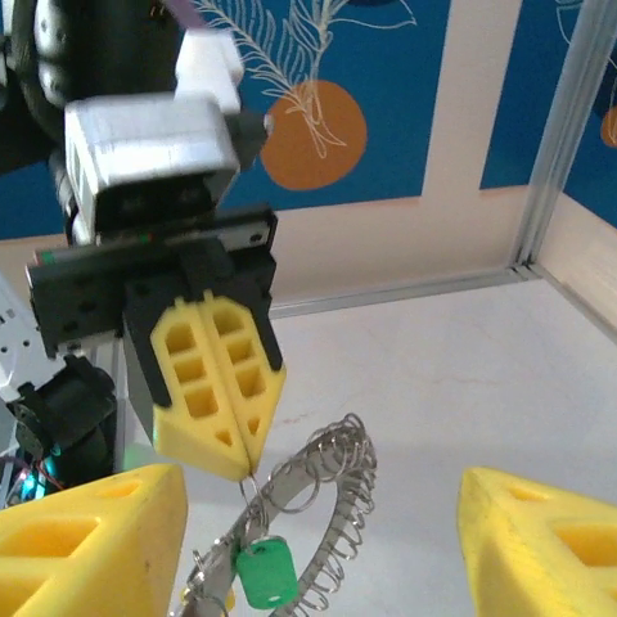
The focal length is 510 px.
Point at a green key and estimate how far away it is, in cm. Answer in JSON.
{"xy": [262, 572], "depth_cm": 18.1}
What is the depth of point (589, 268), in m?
0.837
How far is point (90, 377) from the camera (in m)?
0.484
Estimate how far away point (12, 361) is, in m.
0.439
